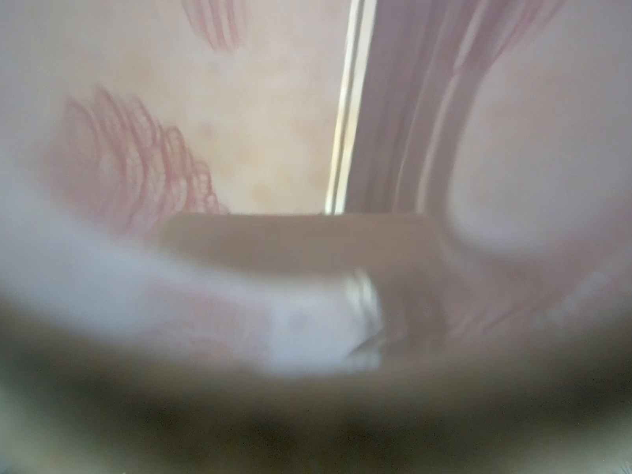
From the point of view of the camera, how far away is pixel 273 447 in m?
0.061

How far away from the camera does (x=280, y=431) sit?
0.215 ft

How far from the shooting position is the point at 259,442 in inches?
2.14

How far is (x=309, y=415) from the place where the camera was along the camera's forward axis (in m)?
0.078

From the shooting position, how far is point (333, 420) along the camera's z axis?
6.4 cm

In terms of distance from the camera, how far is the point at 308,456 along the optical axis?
6.6 cm

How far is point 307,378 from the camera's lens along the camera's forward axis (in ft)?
0.240

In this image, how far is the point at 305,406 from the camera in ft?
0.265
